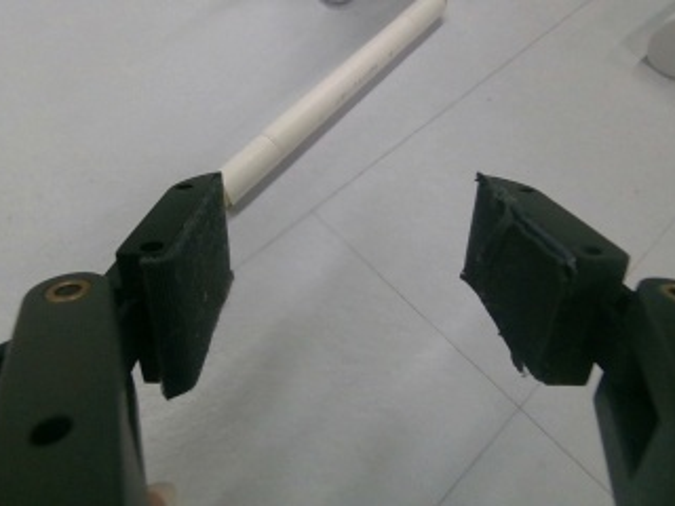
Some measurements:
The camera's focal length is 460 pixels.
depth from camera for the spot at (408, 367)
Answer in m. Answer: roughly 0.14 m
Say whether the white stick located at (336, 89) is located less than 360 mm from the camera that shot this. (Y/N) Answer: Y
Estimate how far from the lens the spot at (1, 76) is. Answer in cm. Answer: roughly 19 cm
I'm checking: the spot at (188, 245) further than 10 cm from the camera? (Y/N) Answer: N
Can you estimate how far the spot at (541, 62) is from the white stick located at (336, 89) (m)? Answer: roughly 0.10 m
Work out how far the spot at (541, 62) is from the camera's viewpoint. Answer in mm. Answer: roughly 209 mm
